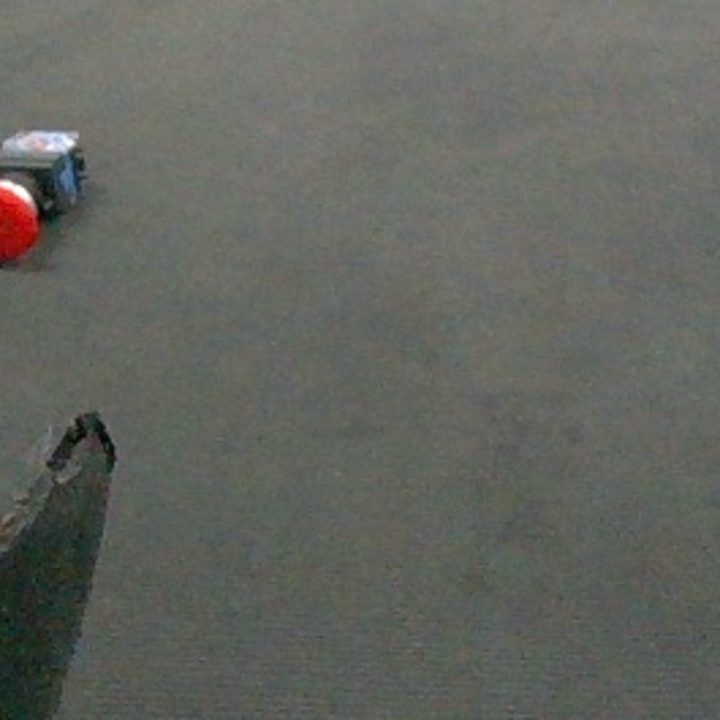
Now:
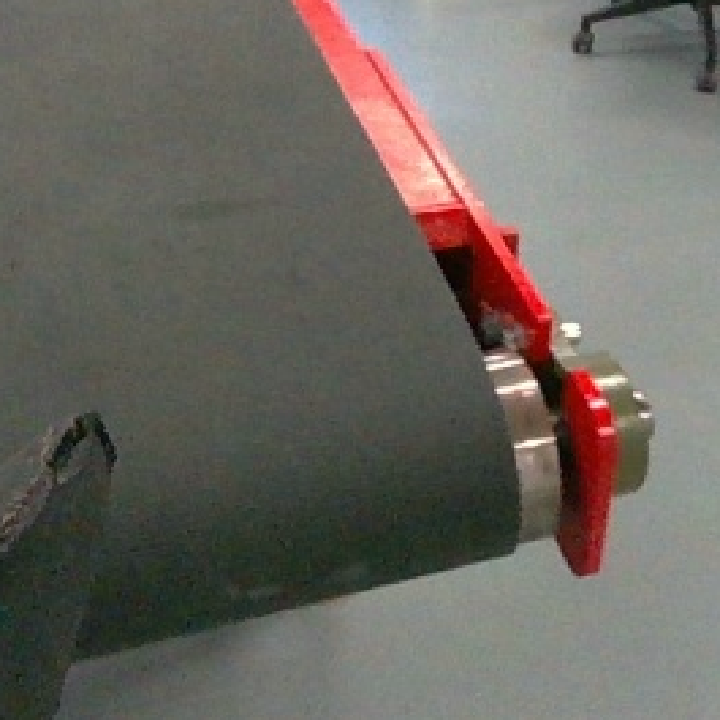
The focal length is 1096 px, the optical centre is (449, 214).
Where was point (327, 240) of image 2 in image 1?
out of view
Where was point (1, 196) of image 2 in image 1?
[541, 321]
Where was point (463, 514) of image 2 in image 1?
out of view
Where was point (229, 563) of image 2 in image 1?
out of view
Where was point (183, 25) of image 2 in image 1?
[713, 106]
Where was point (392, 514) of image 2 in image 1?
out of view
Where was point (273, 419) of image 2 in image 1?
out of view
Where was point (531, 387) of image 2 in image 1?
out of view
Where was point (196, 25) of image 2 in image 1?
out of view
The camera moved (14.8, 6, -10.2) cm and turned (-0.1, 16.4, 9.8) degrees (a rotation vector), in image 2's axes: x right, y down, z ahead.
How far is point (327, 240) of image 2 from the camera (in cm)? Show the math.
Match in image 1: out of view, so can't triangulate
Depth by eye ~ 54.1 cm
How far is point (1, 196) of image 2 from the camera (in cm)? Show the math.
Match in image 1: (541, 321)
Lens distortion: small
Without the rotation = (541, 321) rotated by (0.1, -16.4, -9.8) degrees = (243, 330)
Parallax in x = 243 - 1 = 242 px
Pixels from centre = 243 - 449 = -206 px
Depth = (focal length * move right - pixels from centre * move ahead) / parallax = (1096 * 14.8 - (-206) * (-10.2)) / 242 = (16220.8 - 2101.2) / 242 = 14119.6 / 242 = 58.3 cm
